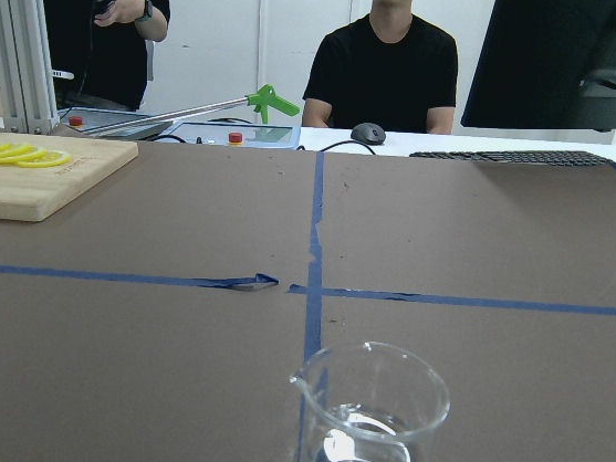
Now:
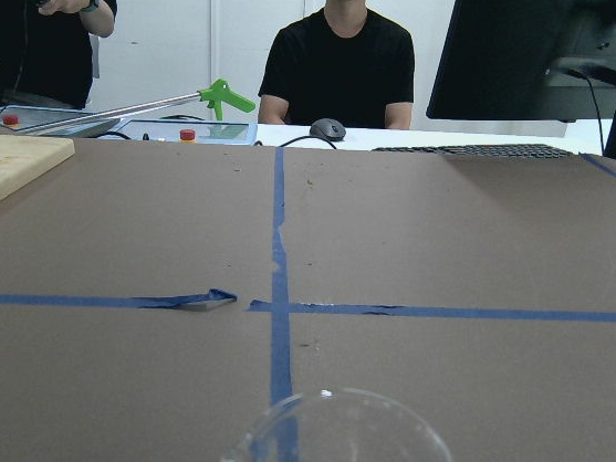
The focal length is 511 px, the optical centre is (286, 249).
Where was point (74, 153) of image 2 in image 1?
[138, 154]
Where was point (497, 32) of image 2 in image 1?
[531, 46]
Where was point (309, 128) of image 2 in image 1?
[350, 132]
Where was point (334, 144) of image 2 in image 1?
[373, 148]
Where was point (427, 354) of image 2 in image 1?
[436, 332]
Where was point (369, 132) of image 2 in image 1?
[410, 136]
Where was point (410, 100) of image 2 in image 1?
[453, 104]
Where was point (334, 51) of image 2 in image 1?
[378, 56]
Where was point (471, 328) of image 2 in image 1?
[477, 314]
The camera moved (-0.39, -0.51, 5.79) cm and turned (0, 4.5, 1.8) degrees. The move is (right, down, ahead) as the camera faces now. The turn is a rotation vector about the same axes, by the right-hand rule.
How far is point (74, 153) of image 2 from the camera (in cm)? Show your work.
In image 1: (138, 154)
Lens distortion: small
With the camera's turn undone = (138, 154) rotated by (0, -4.5, -1.8) degrees = (90, 157)
Shift in x = 90 − 74 = 16 px
Pixels from centre = 90 − 286 = -196 px
Depth = (focal length × move right − pixels from centre × move ahead) / shift = (511 × (-0.39) − (-196) × 5.79) / 16 = (-199.29 − (-1134.84)) / 16 = 935.55 / 16 = 58.5 cm
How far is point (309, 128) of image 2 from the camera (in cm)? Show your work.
In image 1: (350, 132)
Lens distortion: small
With the camera's turn undone = (350, 132) rotated by (0, -4.5, -1.8) degrees = (306, 131)
Shift in x = 306 − 309 = -3 px, too small to triangulate
Depth ≈ 129.2 cm
